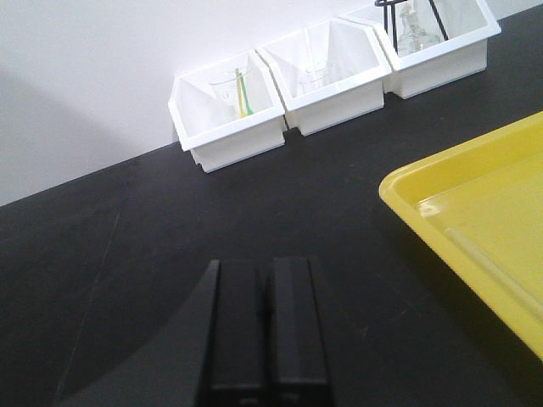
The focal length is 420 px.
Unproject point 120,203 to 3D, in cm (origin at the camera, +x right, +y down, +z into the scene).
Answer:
(-21.5, 2.7, 63.9)

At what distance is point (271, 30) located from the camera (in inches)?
29.71

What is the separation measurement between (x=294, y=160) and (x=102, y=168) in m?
0.433

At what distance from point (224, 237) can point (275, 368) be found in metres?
0.391

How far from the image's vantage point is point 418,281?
1.049 ft

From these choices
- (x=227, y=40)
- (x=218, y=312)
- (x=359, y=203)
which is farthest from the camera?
(x=227, y=40)

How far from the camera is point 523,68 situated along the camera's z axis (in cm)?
58.2

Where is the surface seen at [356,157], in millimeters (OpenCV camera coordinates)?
(118, -36, 520)

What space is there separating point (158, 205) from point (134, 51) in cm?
31.3

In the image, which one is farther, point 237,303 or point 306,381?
point 237,303

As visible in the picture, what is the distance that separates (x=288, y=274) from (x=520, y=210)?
0.322 metres

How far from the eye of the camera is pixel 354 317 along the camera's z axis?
31.0 cm

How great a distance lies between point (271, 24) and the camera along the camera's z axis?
75.0cm

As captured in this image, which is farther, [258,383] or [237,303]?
[237,303]

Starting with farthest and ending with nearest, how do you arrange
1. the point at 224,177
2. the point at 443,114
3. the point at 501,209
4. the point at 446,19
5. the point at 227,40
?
the point at 227,40, the point at 446,19, the point at 224,177, the point at 443,114, the point at 501,209

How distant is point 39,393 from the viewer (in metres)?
0.351

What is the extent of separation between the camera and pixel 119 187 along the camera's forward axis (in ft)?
2.291

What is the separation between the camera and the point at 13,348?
0.415 m

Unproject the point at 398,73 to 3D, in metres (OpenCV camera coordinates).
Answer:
(0.192, -0.160, 0.592)

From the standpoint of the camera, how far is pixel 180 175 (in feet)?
2.165

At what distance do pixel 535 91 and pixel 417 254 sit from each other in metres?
0.319

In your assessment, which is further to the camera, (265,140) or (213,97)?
(213,97)

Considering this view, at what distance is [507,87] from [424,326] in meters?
0.404
